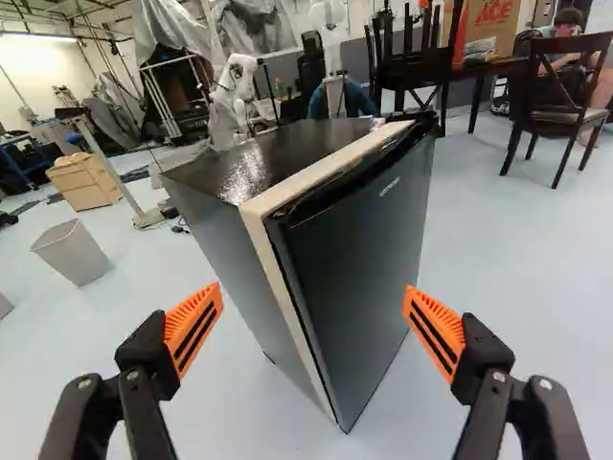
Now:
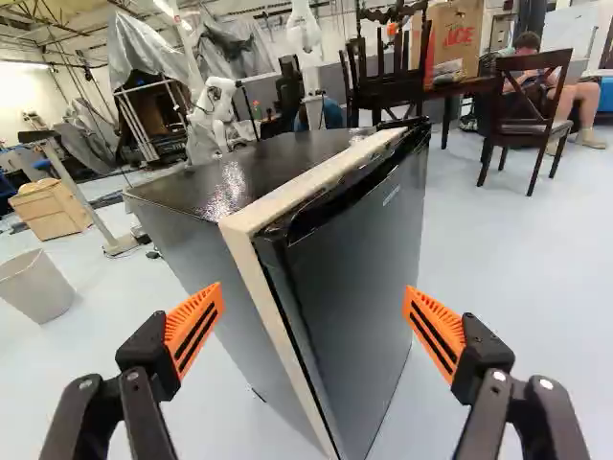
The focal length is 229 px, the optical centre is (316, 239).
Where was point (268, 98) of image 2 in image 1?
[289, 75]
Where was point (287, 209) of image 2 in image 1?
[295, 196]
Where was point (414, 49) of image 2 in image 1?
[444, 25]
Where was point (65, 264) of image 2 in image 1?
[99, 233]
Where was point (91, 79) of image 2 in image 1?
[117, 53]
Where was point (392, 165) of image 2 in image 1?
[394, 158]
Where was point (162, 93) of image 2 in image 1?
[185, 68]
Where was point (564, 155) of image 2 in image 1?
[599, 146]
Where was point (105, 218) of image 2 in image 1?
[134, 192]
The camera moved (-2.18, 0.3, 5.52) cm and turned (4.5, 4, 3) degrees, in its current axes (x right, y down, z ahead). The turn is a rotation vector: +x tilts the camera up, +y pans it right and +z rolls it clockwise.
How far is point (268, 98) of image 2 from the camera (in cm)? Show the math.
In image 1: (289, 75)
Lens distortion: small
Corrected for the turn = (289, 75) rotated by (-4.5, -4, -3) degrees = (267, 101)
Shift in y = 101 − 98 = 3 px, too small to triangulate
Depth by eye ≈ 321.4 cm
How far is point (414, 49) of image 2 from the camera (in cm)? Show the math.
In image 1: (444, 25)
Lens distortion: small
Corrected for the turn = (444, 25) rotated by (-4.5, -4, -3) degrees = (407, 57)
Shift in y = 57 − 49 = 8 px, too small to triangulate
Depth by eye ≈ 221.6 cm
